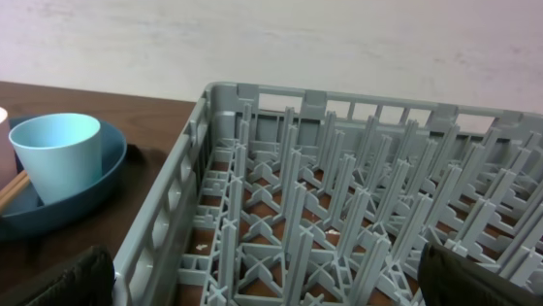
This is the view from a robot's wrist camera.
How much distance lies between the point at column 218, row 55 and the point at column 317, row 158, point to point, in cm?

26.5

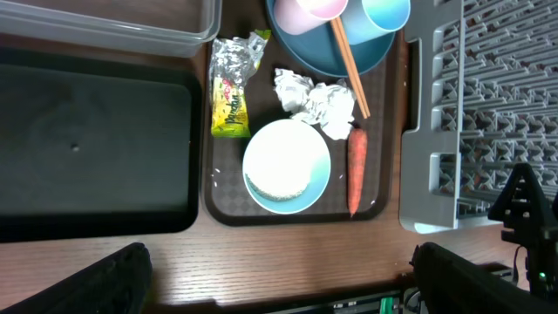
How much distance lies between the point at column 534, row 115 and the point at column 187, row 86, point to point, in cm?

68.0

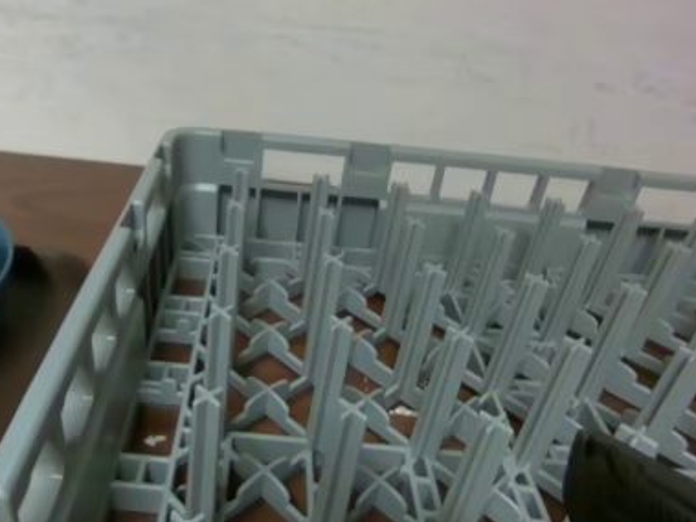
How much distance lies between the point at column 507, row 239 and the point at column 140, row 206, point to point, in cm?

24.1

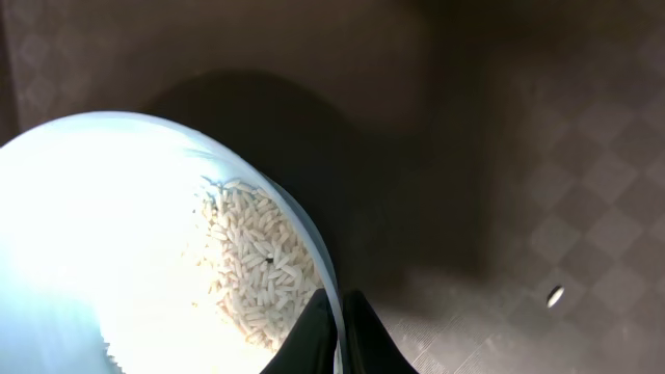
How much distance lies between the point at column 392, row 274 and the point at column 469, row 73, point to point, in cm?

7.1

